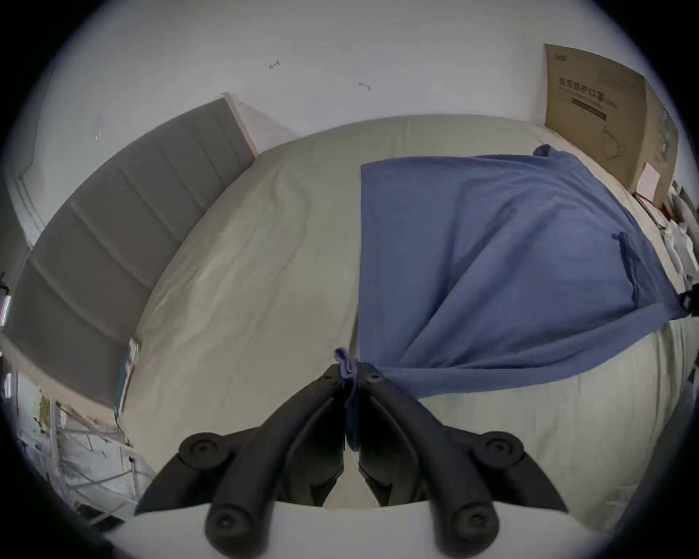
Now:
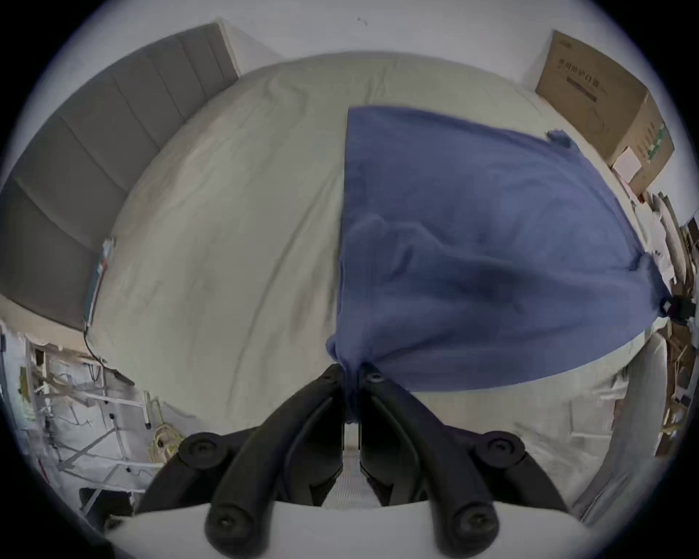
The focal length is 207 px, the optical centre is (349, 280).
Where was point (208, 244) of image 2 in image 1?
[220, 397]
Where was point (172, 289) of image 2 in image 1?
[194, 426]
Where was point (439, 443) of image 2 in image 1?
on the gripper
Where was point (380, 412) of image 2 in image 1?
on the gripper
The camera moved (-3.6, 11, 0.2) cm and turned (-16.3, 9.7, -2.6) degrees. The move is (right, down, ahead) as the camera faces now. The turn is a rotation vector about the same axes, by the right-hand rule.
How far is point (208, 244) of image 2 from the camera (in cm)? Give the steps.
In image 1: (220, 397)
Lens distortion: too large to triangulate
Depth ≈ 17.8 cm
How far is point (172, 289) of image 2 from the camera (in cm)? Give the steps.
In image 1: (194, 426)
Lens distortion: too large to triangulate
Depth ≈ 16.4 cm
